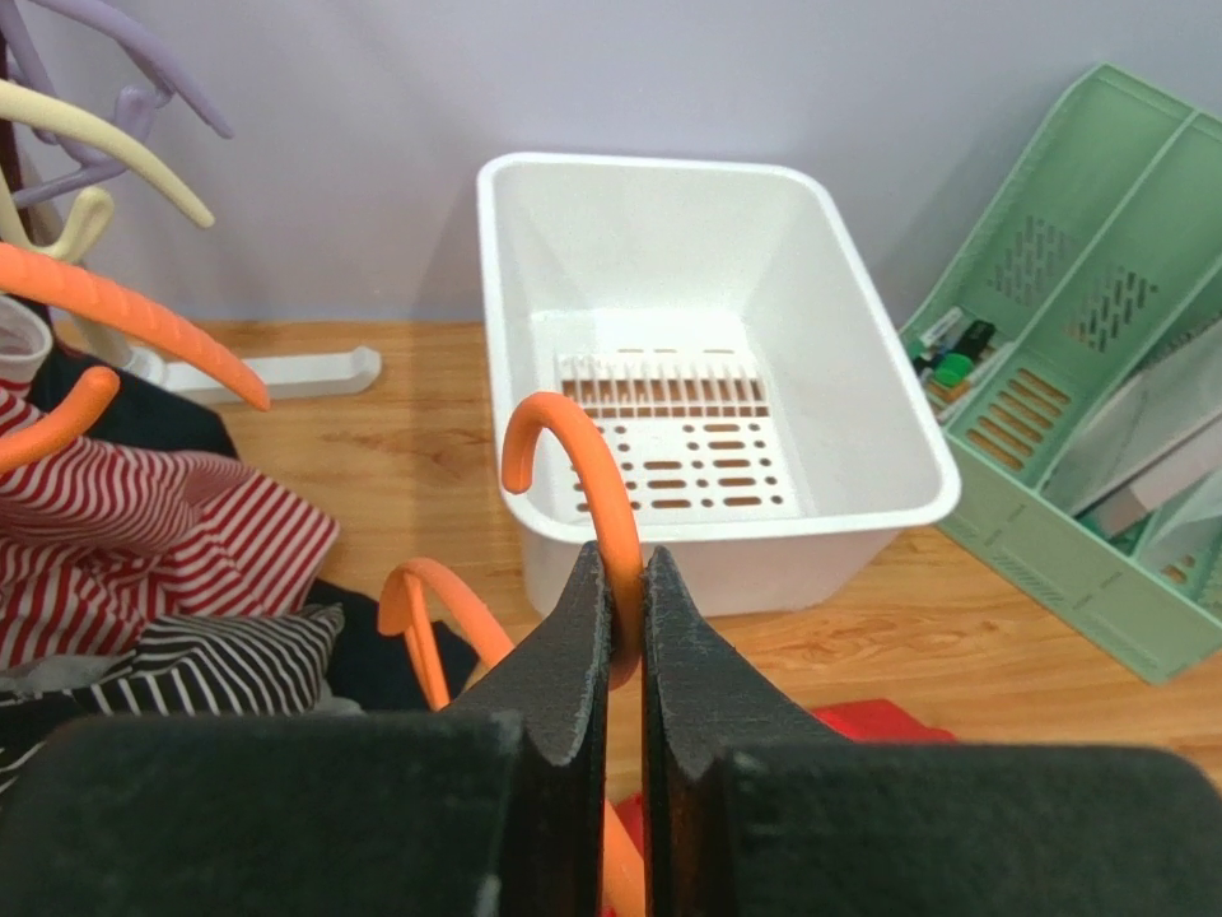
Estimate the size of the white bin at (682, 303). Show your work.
True size ≈ 35.6 cm
Edges: (704, 162), (738, 613)
Apparent size = √((738 - 704)² + (613 - 162)²) = 452 px
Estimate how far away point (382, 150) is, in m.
0.618
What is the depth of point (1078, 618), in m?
0.652
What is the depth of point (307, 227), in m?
0.659
